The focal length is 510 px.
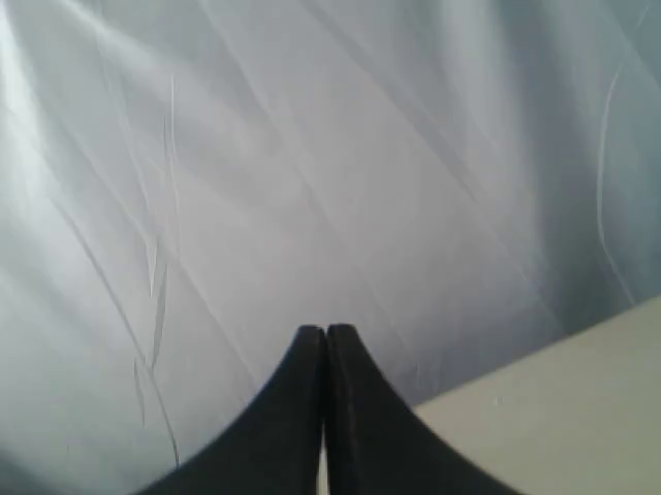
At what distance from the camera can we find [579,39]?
72.5 cm

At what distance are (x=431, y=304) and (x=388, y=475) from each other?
765mm

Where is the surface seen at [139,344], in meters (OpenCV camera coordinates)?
(-0.316, 0.198, 0.855)

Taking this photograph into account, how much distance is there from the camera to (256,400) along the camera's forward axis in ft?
0.275

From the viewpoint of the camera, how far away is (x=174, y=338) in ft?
2.783

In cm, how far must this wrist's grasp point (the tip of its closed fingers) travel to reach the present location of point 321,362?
2.3

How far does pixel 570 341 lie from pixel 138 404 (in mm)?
690

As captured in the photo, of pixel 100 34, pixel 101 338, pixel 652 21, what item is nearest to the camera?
pixel 652 21

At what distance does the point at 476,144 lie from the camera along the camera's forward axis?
76.1 centimetres

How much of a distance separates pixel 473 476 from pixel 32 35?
923 mm

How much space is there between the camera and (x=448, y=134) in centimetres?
76.2

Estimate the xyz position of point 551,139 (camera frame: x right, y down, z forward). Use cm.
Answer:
(32.5, -12.8, 75.2)

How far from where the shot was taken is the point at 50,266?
84.1 centimetres

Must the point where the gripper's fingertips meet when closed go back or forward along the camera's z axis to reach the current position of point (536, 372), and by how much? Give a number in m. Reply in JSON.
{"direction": "forward", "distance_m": 0.522}

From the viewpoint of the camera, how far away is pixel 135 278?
2.738 ft

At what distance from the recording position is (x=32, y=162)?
816 millimetres

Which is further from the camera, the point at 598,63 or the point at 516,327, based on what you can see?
the point at 516,327

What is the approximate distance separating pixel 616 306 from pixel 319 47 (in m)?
0.597

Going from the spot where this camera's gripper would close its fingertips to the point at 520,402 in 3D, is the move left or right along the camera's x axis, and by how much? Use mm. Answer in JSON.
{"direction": "right", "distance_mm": 222}

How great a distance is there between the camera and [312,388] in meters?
0.091

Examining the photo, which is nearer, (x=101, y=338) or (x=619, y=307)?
(x=619, y=307)

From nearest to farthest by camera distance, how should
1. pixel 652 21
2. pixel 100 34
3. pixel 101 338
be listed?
pixel 652 21 → pixel 100 34 → pixel 101 338

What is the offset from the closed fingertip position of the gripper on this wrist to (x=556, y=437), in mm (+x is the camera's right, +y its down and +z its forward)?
(225, 178, 389)

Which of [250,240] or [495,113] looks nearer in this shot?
[495,113]

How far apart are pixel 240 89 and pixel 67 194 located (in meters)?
0.327

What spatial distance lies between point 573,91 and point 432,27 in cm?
22.3

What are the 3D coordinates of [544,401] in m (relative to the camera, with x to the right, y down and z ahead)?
(0.242, 0.197, 0.576)
